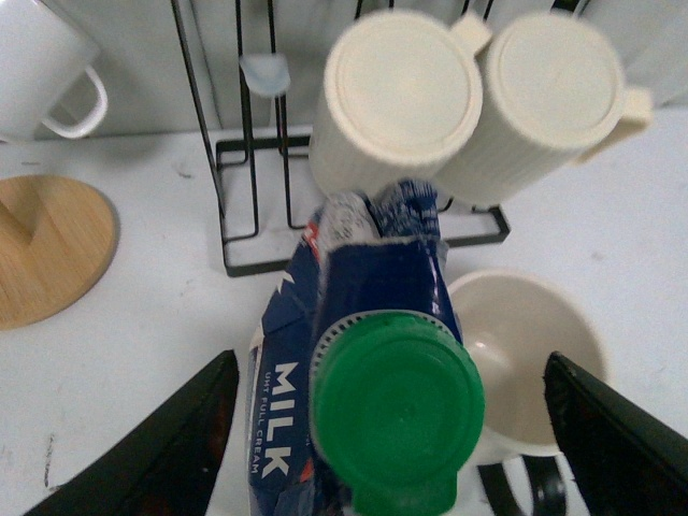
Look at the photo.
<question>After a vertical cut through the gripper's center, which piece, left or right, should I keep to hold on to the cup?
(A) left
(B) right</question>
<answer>(B) right</answer>
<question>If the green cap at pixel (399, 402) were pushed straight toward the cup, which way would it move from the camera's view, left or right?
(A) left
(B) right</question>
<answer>(B) right</answer>
